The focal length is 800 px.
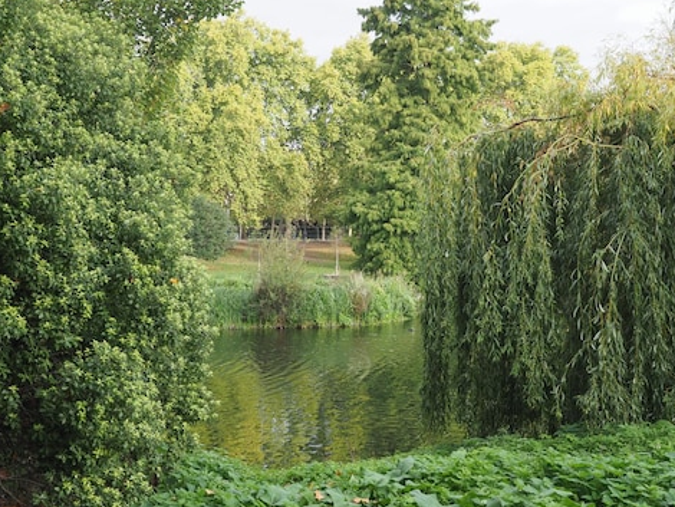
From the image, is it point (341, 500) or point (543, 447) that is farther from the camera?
point (543, 447)

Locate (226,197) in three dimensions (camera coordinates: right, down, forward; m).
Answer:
(-5.32, -2.68, 38.73)

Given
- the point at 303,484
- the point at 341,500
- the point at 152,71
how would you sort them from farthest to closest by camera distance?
the point at 152,71
the point at 303,484
the point at 341,500

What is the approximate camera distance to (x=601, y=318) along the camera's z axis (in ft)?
25.1

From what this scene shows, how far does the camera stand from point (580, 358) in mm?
8068

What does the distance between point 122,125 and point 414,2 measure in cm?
2596

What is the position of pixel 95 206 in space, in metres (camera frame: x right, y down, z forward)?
(-1.49, -0.29, 5.02)

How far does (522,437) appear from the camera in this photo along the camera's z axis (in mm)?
8128

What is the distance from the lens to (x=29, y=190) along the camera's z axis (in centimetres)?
464

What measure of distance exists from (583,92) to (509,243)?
1.88m

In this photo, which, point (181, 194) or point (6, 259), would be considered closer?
point (6, 259)

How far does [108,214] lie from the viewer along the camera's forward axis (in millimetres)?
5145

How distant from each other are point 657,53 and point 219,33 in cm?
3201

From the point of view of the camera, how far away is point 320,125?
42.3m

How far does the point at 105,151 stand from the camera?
5459mm

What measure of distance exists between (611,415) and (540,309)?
1230 mm

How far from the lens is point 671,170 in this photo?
772cm

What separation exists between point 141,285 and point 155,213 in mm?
581

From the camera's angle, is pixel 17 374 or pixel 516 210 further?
pixel 516 210

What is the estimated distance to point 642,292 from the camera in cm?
761

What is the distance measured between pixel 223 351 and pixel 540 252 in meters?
12.2

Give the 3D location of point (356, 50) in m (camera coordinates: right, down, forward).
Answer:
(1.07, -11.01, 43.79)

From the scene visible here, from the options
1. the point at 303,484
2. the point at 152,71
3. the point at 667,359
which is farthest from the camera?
the point at 152,71
